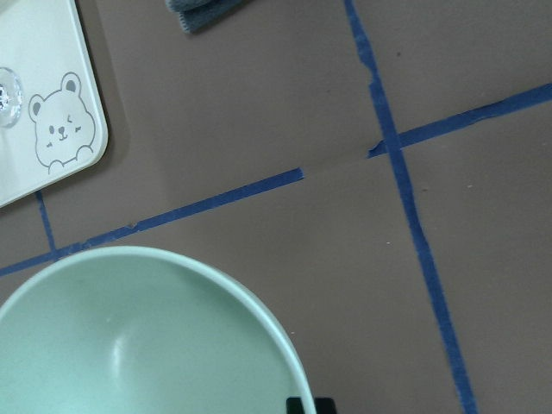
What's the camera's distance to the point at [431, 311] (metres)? 0.282 metres
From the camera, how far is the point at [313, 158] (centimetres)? 31.1 centimetres
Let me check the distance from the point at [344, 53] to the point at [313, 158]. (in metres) 0.080 metres
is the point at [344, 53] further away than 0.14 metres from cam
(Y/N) Y
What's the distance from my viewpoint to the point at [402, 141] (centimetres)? 28.0 centimetres
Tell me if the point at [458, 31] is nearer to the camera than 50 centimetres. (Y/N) Y
